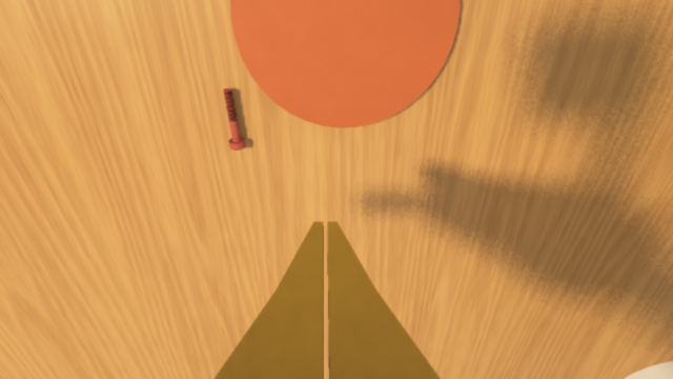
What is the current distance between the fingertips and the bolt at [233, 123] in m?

0.087

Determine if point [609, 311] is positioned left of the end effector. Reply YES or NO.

NO.

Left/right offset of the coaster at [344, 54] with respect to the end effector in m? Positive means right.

0.009

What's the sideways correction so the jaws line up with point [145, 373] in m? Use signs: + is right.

-0.139

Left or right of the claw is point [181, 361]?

left

